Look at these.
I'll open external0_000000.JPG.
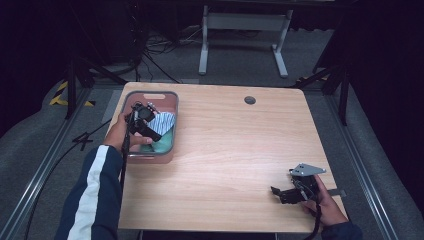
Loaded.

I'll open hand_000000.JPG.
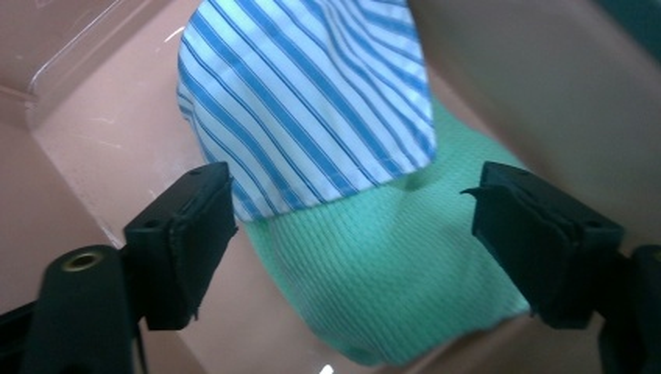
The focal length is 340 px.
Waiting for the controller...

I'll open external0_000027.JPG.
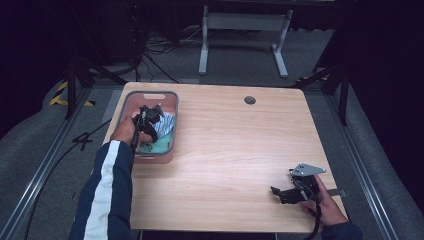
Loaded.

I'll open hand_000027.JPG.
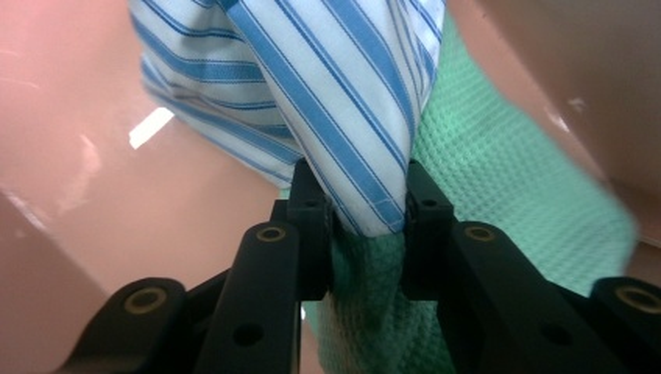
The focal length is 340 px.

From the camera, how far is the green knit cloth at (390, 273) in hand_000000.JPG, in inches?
4.0 inches
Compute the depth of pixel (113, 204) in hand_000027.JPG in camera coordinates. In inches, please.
5.1 inches
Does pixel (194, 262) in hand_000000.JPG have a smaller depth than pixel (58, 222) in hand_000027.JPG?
Yep
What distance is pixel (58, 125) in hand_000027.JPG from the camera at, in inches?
4.8 inches
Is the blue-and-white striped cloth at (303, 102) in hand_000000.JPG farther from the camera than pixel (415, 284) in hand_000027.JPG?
Yep
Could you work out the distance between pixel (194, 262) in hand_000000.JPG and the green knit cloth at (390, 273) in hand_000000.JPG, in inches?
2.2 inches
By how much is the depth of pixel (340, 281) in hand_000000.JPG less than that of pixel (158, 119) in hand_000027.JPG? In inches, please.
0.8 inches
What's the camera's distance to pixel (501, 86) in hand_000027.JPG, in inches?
4.2 inches
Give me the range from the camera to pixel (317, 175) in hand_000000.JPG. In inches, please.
4.2 inches
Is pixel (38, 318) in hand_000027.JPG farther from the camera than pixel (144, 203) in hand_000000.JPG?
Nope
